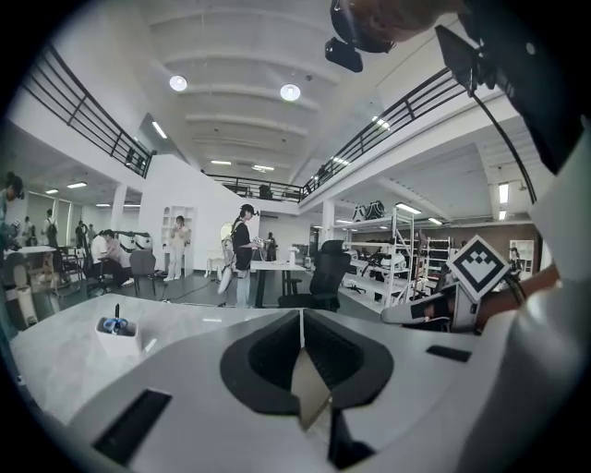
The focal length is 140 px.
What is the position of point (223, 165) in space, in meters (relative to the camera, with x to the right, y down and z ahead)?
(-4.584, -4.531, 7.392)

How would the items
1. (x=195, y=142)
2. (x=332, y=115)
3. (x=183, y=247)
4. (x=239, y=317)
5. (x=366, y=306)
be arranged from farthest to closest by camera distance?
(x=195, y=142) → (x=332, y=115) → (x=183, y=247) → (x=366, y=306) → (x=239, y=317)

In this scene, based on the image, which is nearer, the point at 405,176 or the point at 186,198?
the point at 405,176

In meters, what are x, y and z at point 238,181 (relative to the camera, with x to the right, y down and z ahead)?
(-2.523, -2.484, 5.464)

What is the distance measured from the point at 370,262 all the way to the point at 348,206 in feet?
8.245

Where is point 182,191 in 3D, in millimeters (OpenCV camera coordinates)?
(-3229, -1339, 3140)

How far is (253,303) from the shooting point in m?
2.225

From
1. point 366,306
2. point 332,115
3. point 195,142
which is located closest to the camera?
point 366,306

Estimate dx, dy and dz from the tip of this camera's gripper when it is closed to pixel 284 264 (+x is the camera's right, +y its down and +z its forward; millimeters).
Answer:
(-189, 311, 1854)

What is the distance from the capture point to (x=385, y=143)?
1735 millimetres

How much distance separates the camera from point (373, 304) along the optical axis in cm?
233.2

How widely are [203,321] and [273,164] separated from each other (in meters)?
8.414

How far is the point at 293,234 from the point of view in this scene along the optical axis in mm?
6106

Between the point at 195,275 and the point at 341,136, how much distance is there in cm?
678.2

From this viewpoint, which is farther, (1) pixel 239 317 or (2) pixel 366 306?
(2) pixel 366 306

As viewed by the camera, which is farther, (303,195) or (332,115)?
(303,195)

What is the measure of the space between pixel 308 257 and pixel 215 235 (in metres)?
4.143

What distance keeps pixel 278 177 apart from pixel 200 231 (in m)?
5.992

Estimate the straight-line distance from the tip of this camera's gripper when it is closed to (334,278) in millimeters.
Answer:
1397

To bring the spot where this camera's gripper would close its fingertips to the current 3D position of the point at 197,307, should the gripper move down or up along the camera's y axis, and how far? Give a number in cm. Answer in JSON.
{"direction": "down", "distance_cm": 27.9}

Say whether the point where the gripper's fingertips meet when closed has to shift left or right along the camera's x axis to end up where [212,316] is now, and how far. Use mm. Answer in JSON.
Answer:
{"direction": "left", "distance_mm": 380}

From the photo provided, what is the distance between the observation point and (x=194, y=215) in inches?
130.59

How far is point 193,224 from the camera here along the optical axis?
331.6 centimetres

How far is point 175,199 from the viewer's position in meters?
3.083

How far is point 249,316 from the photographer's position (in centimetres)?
57.3

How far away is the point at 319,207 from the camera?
451.0cm

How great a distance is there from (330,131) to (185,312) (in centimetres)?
535.8
